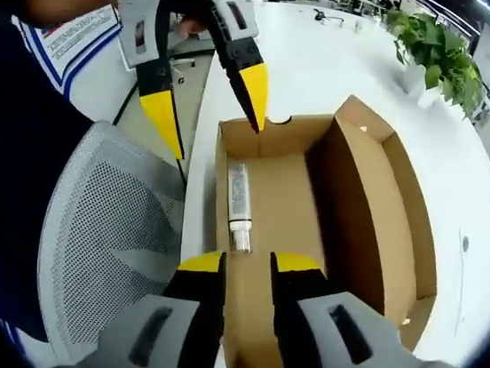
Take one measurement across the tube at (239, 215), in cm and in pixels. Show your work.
Actual size ≈ 12.2 cm
Edge pixels: (237, 161), (242, 253)
Apparent size = √((242 − 237)² + (253 − 161)²) = 92 px
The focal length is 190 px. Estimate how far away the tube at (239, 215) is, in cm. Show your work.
Distance = focal length × actual size ÷ apparent size = 190 × 12.2 ÷ 92 = 25.2 cm
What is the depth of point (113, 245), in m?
0.17
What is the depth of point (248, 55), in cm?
10.7
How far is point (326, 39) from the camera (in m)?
0.56
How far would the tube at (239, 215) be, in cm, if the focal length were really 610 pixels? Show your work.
Distance = focal length × actual size ÷ apparent size = 610 × 12.2 ÷ 92 = 80.9 cm
